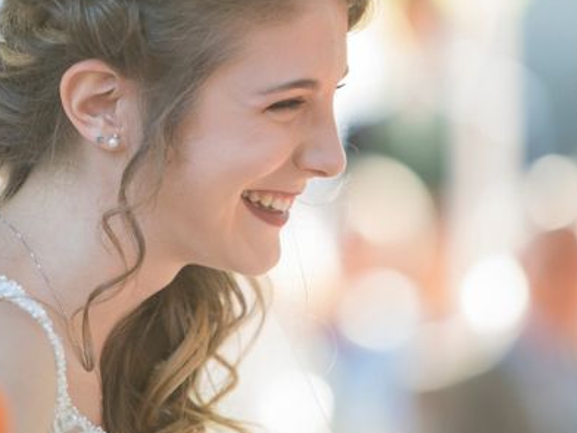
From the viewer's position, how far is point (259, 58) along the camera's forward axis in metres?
2.12

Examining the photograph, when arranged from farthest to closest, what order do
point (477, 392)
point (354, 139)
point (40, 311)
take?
point (354, 139), point (477, 392), point (40, 311)

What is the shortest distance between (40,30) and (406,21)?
5.09 meters

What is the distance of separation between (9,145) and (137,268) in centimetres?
29

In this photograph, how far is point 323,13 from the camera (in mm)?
2170

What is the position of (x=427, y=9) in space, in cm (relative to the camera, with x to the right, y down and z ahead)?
(69, -103, 721)

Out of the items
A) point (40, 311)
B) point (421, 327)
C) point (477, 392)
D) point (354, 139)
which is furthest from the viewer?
point (354, 139)

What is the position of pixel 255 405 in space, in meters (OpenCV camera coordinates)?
(-0.06, 0.36, 2.78)

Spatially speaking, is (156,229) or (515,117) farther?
(515,117)

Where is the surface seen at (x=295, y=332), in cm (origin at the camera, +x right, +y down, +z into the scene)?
(1, 24, 297)

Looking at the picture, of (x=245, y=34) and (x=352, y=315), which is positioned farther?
(x=352, y=315)

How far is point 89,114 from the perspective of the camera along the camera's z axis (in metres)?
2.13

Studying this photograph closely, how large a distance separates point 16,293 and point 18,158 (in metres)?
0.27

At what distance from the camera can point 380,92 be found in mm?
7002

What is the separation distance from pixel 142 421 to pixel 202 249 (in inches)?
15.4

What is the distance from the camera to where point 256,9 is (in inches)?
83.5

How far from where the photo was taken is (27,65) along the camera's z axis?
220 cm

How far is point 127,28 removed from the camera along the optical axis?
210 centimetres

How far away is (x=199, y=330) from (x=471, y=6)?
5203 millimetres

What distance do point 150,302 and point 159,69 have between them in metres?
0.52

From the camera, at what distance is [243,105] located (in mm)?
2122

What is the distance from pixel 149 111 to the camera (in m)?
2.12

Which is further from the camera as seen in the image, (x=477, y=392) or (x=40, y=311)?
(x=477, y=392)
